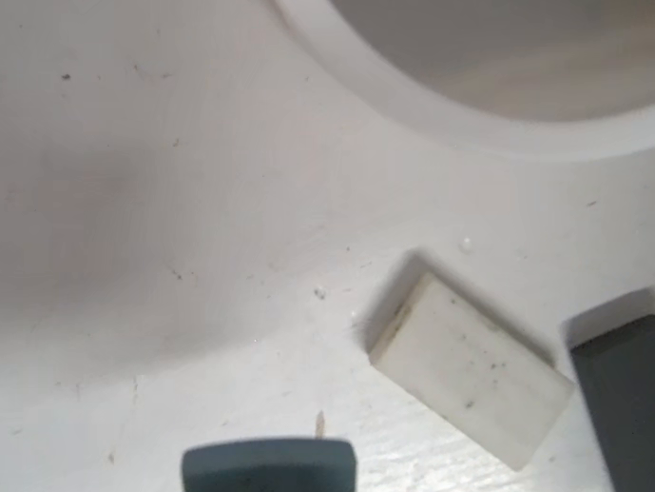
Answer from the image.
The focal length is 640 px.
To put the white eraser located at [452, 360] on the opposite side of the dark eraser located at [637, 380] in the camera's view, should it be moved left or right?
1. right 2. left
1.
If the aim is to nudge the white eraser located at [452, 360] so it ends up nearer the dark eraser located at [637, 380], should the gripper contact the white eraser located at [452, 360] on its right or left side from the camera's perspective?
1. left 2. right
1.
